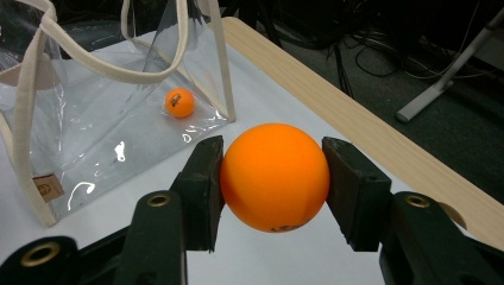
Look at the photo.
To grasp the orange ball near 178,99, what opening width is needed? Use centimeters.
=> About 3.7 centimeters
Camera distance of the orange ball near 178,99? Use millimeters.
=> About 340 millimeters
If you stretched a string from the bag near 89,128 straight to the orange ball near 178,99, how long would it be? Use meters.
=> About 0.128 meters
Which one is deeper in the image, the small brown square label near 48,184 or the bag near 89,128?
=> The bag
